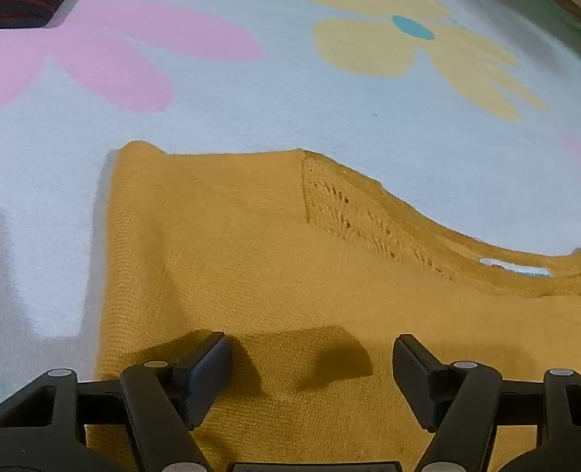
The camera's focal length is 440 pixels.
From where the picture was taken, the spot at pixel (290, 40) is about 29.3cm away.
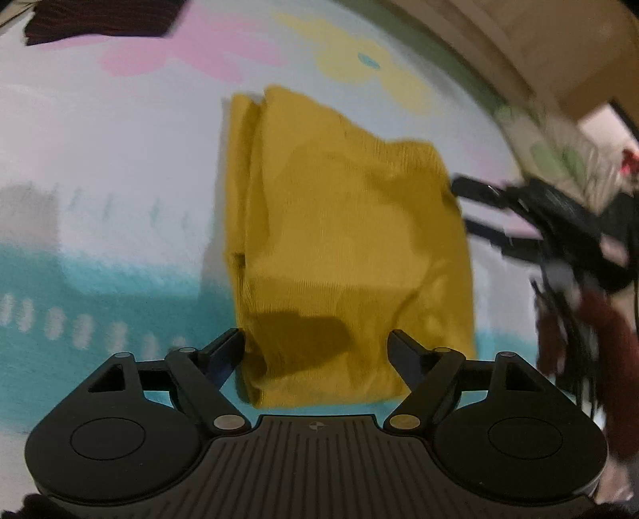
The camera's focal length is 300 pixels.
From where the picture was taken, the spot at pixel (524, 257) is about 19.8cm away.
